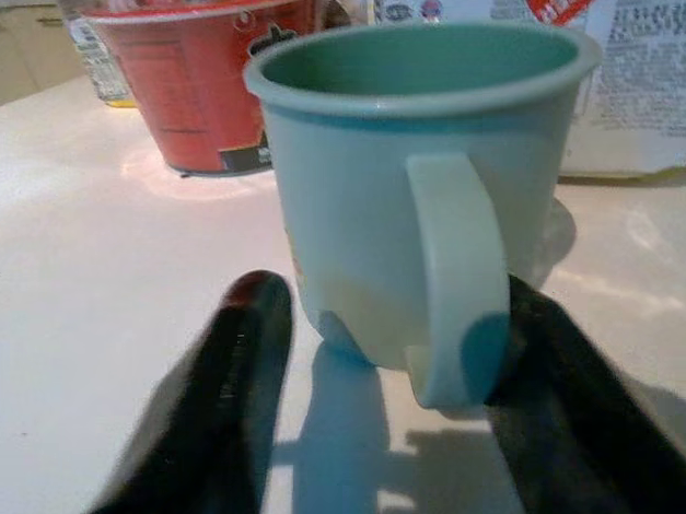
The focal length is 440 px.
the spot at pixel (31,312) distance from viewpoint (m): 0.17
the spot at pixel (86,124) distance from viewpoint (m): 0.34
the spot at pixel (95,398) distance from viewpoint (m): 0.13
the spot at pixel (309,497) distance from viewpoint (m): 0.10
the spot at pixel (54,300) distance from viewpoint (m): 0.17
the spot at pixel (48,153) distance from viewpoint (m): 0.30
